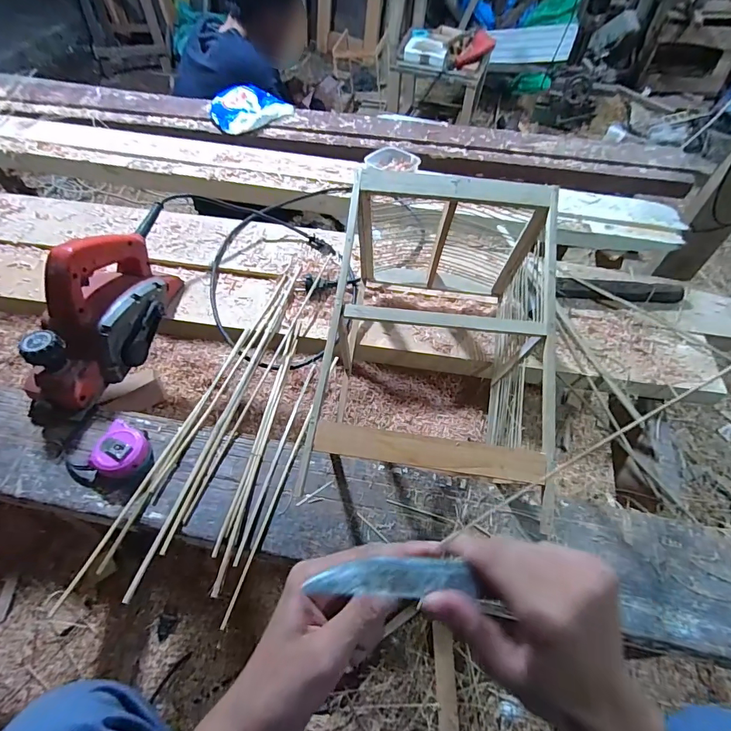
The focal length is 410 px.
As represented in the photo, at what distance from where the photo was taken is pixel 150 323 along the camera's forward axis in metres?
0.590

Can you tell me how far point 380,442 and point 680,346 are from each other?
0.552 meters

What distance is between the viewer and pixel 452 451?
1.189ft

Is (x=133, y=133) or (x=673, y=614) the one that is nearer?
(x=673, y=614)

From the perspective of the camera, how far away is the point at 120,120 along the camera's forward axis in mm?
1012

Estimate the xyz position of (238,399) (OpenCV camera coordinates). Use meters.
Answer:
(-0.168, 0.045, 0.544)

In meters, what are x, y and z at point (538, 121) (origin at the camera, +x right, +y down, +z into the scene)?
(0.882, -1.247, 2.108)

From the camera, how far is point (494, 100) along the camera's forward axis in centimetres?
224.9

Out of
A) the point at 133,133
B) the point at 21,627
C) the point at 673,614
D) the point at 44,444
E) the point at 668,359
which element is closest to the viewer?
the point at 673,614

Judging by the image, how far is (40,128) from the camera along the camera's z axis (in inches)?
39.01

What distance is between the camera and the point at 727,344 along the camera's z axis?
657 millimetres

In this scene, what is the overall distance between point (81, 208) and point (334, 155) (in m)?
0.527

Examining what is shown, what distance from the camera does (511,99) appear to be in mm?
2225

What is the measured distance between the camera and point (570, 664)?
0.226 m

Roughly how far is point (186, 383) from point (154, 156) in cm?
52.0

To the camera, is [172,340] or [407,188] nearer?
[407,188]

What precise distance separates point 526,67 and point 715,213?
174.9cm

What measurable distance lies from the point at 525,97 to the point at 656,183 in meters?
1.635

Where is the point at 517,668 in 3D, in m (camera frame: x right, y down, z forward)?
(0.085, 0.170, 0.231)

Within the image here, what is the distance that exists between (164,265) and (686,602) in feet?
2.771

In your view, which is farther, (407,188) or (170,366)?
(170,366)

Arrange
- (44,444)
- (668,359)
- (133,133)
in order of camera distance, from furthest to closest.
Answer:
(133,133), (668,359), (44,444)

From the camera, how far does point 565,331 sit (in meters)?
0.631
